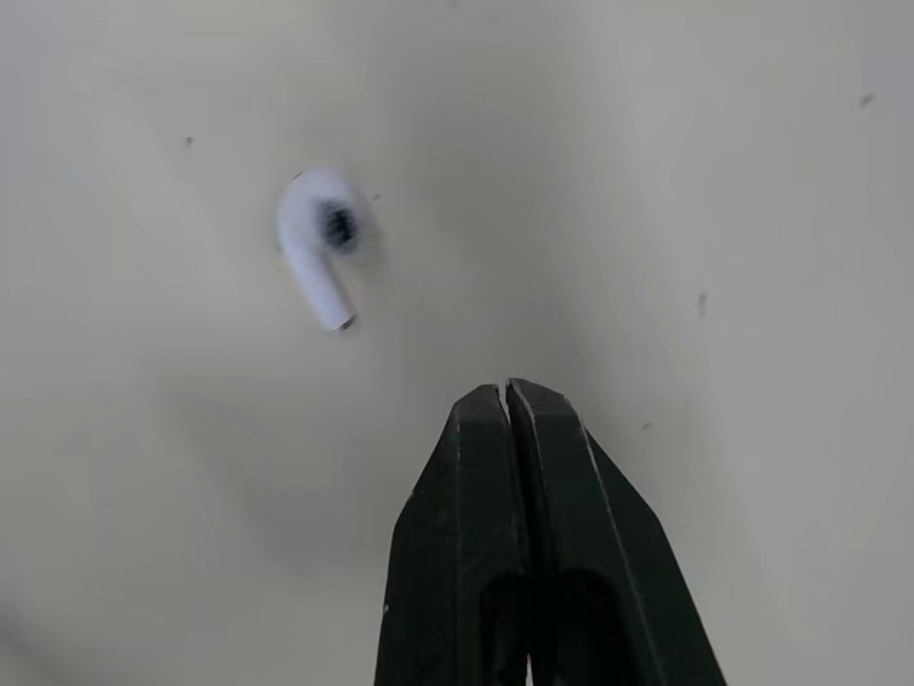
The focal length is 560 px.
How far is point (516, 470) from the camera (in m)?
0.072
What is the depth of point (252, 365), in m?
0.115
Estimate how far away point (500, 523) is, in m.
0.064
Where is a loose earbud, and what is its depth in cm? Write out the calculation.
Position in the image: (316, 246)
Edges: (289, 267), (370, 227)
Span in pixels = sqrt((370 - 289)^2 + (267 - 227)^2) = 90 px
Actual span ≈ 1.8 cm
Distance from the camera = focal length * actual span / span in pixels = 560 * 1.8 / 90 = 11.2 cm
